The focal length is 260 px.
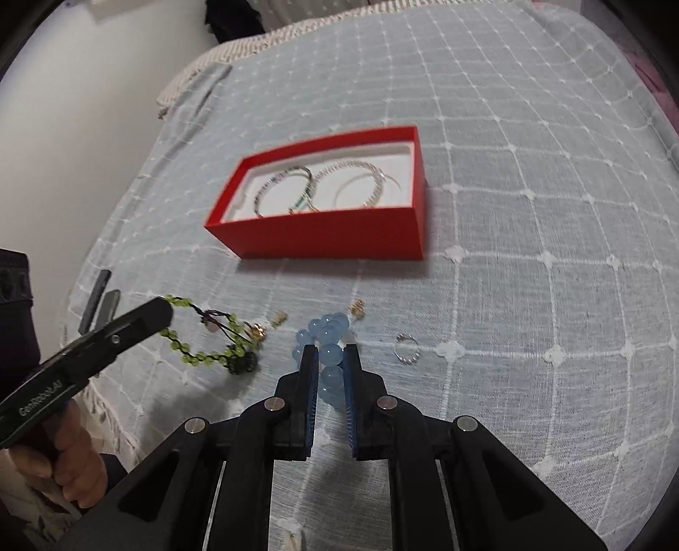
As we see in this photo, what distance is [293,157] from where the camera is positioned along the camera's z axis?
0.228m

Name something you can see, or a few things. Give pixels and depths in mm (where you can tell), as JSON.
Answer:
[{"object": "pale blue bead bracelet", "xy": [329, 324]}, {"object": "small silver ring", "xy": [408, 354]}, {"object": "gold earring", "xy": [357, 307], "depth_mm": 183}, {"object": "red box", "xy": [331, 233], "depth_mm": 179}]

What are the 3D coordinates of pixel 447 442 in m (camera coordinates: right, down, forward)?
(0.033, 0.046, 0.060)

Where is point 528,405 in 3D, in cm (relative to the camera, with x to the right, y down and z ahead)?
(11.4, 6.9, 10.7)

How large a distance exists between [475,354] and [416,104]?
0.339 meters

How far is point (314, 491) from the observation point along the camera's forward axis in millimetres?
126

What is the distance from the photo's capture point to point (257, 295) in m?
0.222

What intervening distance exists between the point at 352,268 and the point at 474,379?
0.120m

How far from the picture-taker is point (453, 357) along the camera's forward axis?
0.140 metres

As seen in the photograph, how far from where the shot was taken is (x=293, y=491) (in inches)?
5.08

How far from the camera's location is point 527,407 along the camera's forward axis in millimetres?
107

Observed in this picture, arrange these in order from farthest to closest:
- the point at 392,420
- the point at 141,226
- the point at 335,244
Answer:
1. the point at 141,226
2. the point at 335,244
3. the point at 392,420

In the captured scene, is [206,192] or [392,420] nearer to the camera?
[392,420]

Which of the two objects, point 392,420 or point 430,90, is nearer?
point 392,420

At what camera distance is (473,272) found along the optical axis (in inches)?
6.27

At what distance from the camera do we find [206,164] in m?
0.443

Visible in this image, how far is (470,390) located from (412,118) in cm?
31.4

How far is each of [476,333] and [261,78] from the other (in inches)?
35.37
